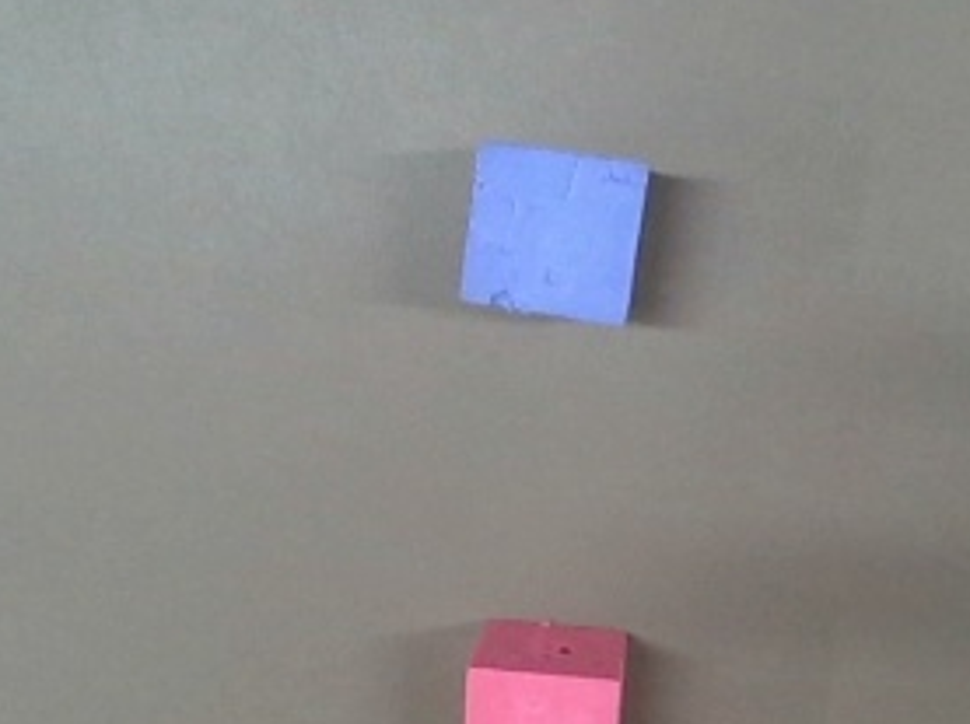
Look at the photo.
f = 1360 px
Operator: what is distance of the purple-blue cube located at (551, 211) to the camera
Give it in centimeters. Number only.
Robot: 48.8
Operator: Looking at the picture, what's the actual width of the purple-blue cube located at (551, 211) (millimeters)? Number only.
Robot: 59
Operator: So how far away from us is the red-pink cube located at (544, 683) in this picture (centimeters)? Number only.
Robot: 52.5
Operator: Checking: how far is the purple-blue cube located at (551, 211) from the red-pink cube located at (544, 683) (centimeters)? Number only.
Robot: 17.9
